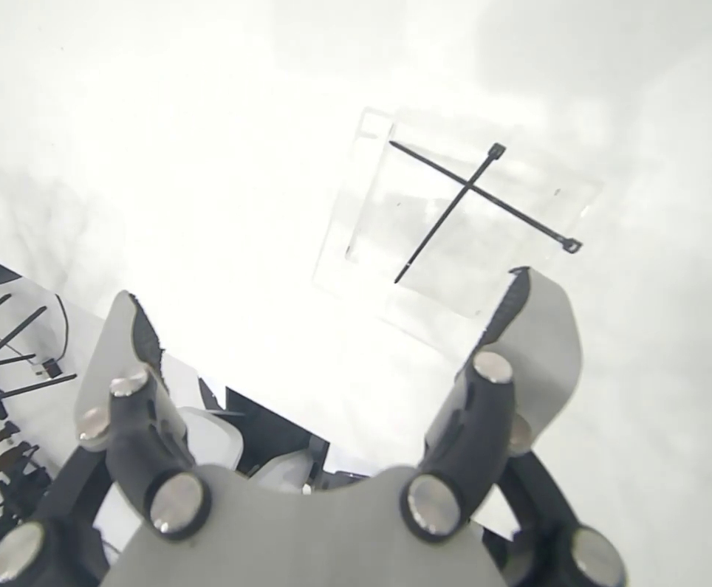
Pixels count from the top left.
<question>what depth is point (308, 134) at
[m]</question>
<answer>0.19 m</answer>
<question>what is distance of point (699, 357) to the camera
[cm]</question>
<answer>17 cm</answer>
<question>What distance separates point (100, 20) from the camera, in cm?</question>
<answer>20 cm</answer>
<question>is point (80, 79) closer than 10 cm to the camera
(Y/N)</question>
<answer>N</answer>
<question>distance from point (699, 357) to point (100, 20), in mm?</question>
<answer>398 mm</answer>
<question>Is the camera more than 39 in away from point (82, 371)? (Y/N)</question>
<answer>Y</answer>
